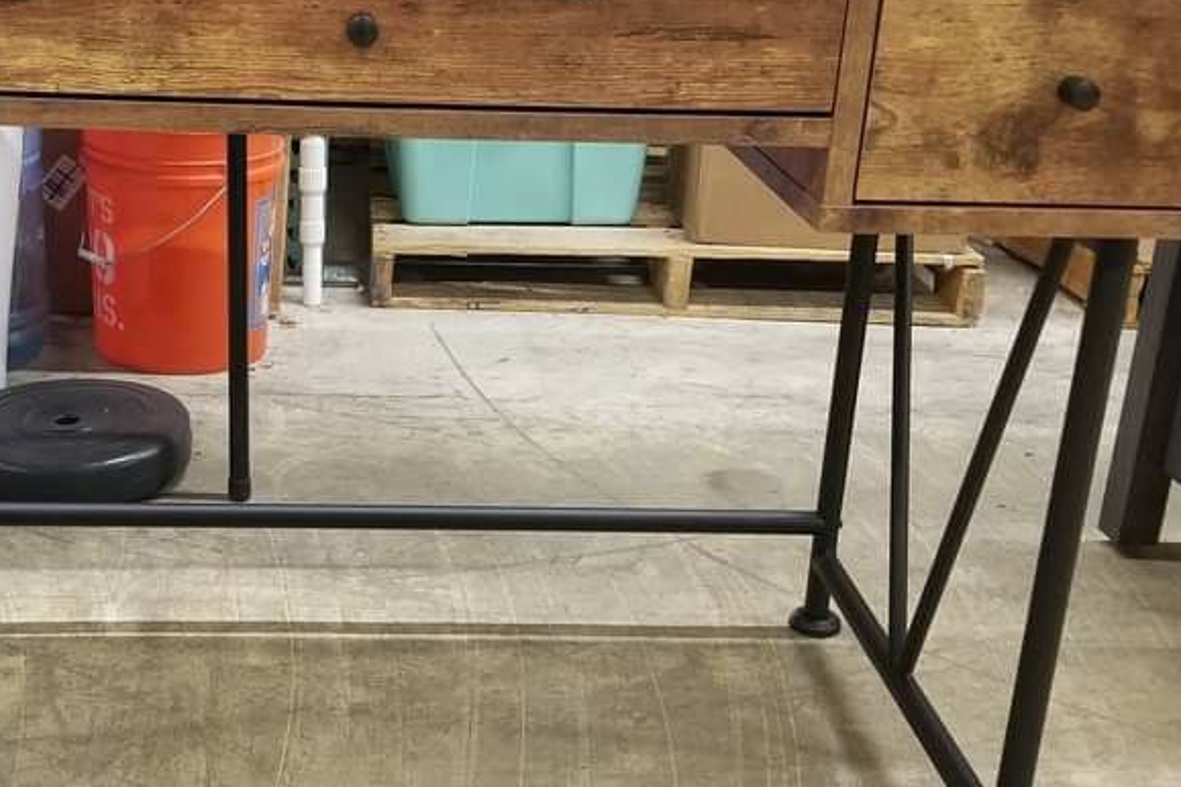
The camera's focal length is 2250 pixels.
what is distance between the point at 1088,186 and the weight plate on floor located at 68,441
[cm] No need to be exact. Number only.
135
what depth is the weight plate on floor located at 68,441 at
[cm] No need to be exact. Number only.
278
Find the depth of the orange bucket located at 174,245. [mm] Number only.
3128
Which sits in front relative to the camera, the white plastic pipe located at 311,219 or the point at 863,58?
point at 863,58
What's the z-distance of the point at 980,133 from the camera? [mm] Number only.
1872
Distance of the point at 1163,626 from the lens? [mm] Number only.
2611
